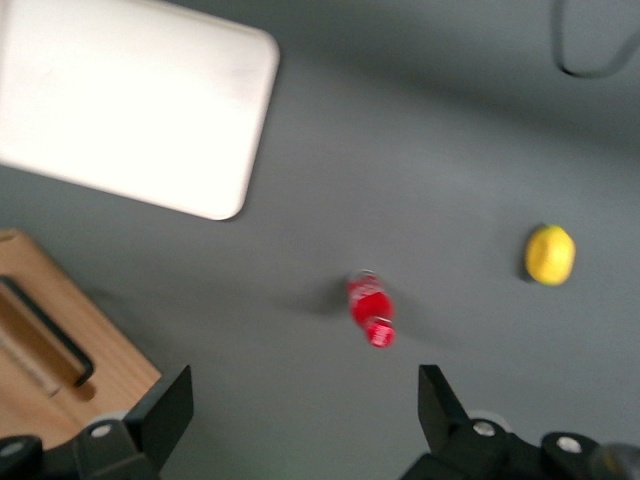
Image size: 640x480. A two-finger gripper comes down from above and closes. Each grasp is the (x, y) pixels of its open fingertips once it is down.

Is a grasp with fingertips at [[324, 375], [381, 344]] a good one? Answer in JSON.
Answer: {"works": false, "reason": "finger_hits_object"}

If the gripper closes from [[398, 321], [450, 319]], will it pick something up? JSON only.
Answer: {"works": false, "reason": "misses"}

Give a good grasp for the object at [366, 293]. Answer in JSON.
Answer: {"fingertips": [[346, 320], [406, 321]]}

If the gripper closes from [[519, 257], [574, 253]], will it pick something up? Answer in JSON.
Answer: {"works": true}

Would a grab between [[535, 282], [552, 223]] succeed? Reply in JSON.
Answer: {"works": true}

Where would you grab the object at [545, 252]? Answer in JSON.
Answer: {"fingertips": [[521, 250], [574, 255]]}

